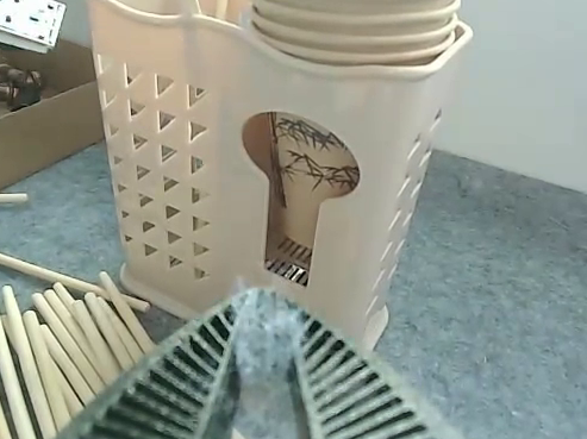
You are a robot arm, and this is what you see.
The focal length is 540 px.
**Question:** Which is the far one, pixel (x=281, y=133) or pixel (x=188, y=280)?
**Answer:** pixel (x=188, y=280)

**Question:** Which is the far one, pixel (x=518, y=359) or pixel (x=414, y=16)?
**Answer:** pixel (x=518, y=359)

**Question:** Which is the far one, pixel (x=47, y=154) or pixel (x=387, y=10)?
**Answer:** pixel (x=47, y=154)

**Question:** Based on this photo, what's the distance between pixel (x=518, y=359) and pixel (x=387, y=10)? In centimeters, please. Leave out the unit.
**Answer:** 20.1

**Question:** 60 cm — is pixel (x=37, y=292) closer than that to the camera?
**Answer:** yep

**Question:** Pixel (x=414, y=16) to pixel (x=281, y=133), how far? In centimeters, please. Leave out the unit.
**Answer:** 6.8

